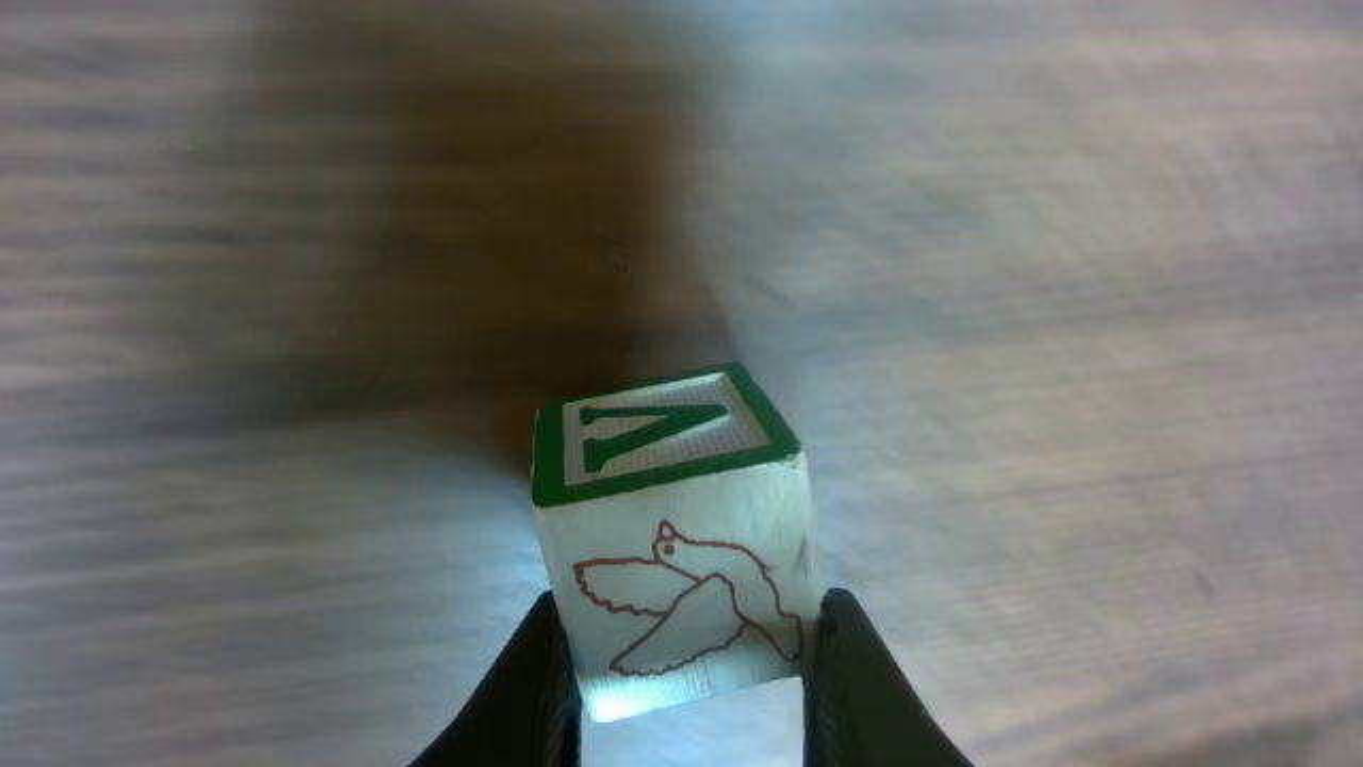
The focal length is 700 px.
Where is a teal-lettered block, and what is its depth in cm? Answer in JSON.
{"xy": [674, 503], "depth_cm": 7.5}
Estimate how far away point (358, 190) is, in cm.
8.5
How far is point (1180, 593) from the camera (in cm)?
13.3
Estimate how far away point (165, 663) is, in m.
0.110
